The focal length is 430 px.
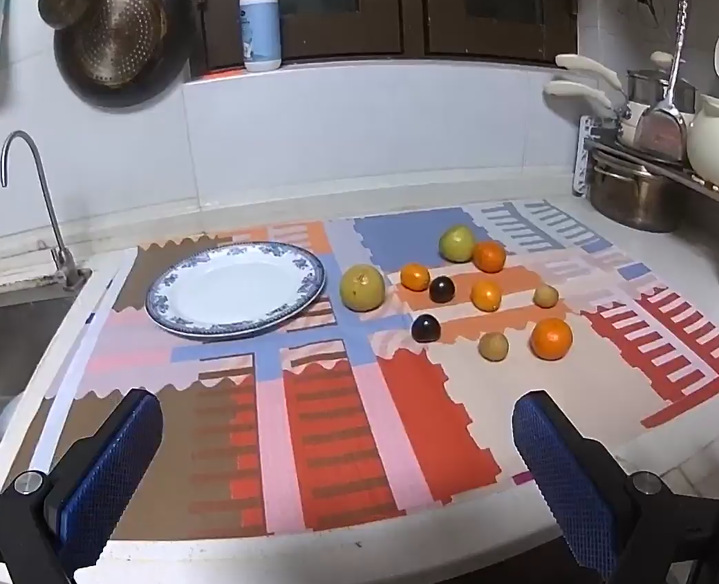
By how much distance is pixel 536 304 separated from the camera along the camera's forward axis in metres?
0.448

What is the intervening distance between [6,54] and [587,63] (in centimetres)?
96.4

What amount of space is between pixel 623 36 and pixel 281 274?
31.85 inches

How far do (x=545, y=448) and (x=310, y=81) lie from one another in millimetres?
616

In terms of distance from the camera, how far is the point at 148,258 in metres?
0.579

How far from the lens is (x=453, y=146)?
68.9 cm

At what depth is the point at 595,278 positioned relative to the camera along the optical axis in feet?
1.610

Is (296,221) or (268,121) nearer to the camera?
(268,121)

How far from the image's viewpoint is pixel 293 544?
0.230 meters

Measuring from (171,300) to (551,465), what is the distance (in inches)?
18.33

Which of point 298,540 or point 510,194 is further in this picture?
point 510,194

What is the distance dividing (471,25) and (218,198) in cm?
54.4

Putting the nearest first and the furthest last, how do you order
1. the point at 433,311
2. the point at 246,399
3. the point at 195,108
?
the point at 246,399, the point at 433,311, the point at 195,108

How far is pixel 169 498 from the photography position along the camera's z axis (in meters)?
0.253

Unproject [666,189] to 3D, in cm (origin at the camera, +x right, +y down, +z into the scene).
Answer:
(52.9, -16.6, 57.2)

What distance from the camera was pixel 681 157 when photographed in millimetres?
518

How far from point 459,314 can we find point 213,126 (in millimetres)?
447

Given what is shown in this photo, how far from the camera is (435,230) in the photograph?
2.053 feet

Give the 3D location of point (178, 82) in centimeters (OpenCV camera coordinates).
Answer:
(-26.7, -30.9, 53.3)

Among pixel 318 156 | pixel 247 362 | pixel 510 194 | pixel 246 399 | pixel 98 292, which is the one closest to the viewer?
pixel 246 399

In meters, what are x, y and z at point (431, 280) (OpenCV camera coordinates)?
(0.086, -0.013, 0.504)

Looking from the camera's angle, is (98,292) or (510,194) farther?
(510,194)

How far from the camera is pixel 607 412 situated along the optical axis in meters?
0.305
